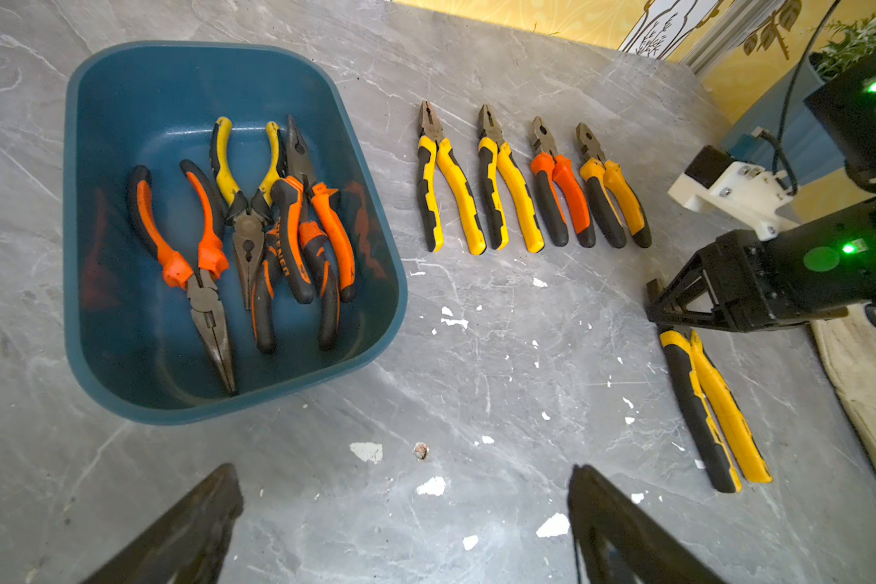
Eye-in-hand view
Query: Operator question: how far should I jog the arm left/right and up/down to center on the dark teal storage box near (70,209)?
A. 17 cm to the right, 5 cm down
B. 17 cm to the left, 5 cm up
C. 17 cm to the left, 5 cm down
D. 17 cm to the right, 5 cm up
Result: B
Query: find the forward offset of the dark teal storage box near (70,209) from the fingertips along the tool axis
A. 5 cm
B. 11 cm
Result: B
